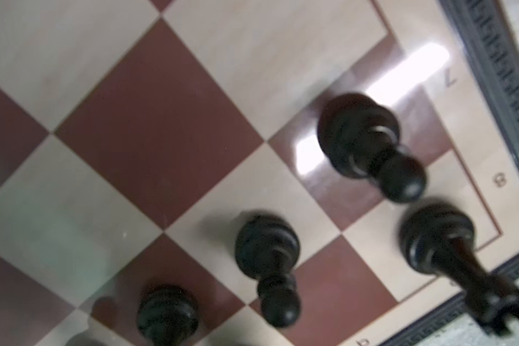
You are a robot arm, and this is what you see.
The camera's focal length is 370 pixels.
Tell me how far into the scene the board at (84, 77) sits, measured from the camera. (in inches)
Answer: 2.8 in.
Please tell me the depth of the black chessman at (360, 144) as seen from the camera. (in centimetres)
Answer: 7.3 cm.
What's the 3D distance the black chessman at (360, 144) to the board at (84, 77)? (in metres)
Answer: 0.054 m.
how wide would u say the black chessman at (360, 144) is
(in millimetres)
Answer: 14 mm.
